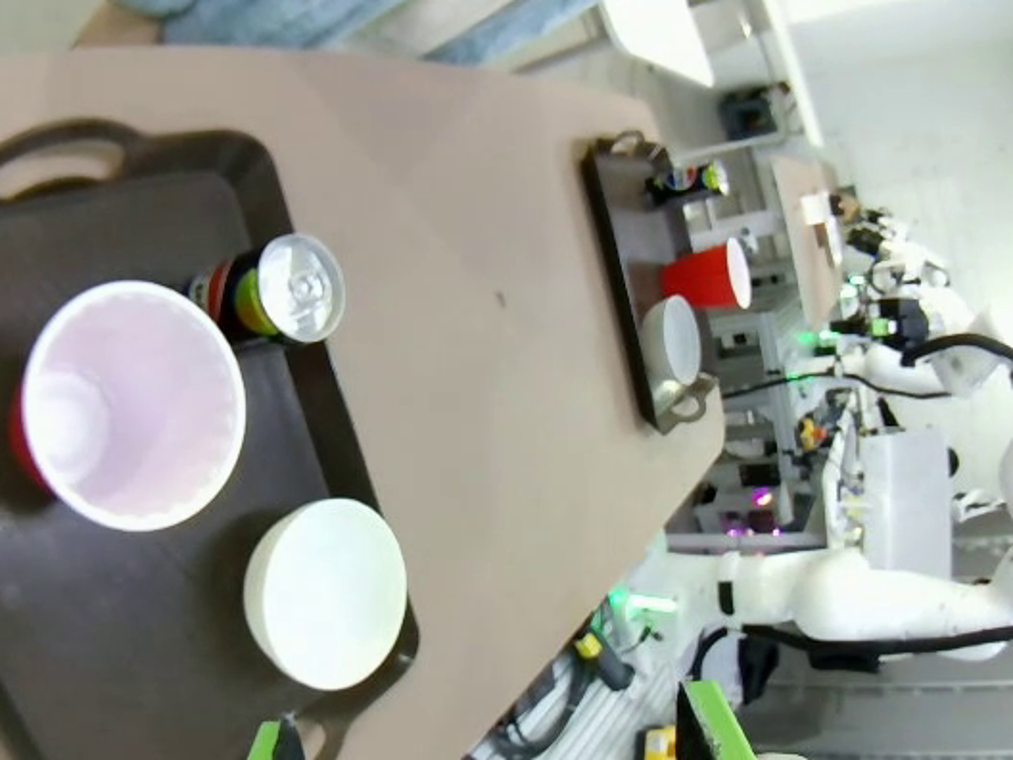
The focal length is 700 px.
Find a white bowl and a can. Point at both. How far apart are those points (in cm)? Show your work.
White bowl: at (327, 595), depth ~ 39.2 cm
Can: at (279, 292), depth ~ 31.9 cm
Offset in the image plane ~ 16.0 cm
Depth offset = 39.2 - 31.9 = 7.3 cm
Total distance = sqrt(offset in the image plane**2 + depth offset**2) = sqrt(16.0**2 + 7.3**2) = 17.6 cm
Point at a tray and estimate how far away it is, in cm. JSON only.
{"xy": [121, 672], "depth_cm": 33.7}
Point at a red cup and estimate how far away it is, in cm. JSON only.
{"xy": [714, 275], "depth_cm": 88.1}
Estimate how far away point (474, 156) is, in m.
0.626
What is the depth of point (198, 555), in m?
0.383
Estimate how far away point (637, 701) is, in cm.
115.6
